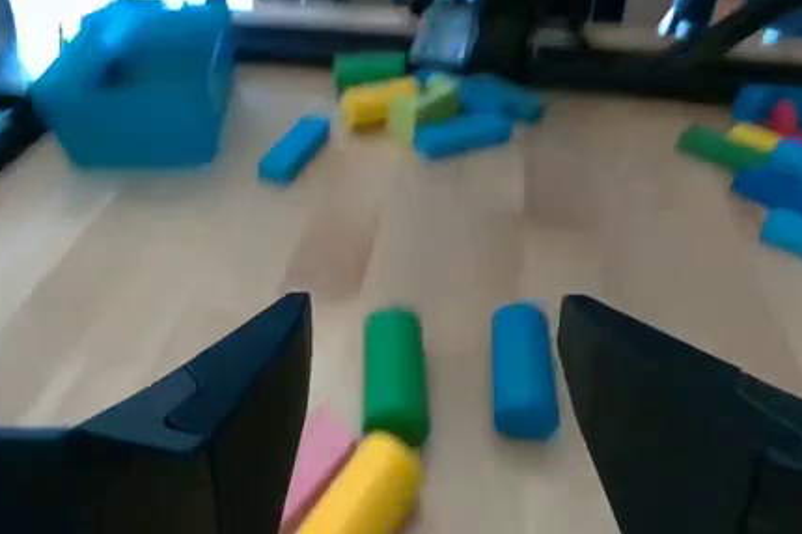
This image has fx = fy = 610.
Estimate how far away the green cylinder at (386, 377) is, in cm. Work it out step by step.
Actual span ≈ 2.8 cm
Opposite edges: (364, 377), (426, 377)
Span in pixels = 426 - 364 = 62 px
Distance = focal length × actual span / span in pixels = 610 × 2.8 / 62 = 27.5 cm
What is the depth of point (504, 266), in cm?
37.0
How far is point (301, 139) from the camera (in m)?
0.458
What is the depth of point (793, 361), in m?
0.312
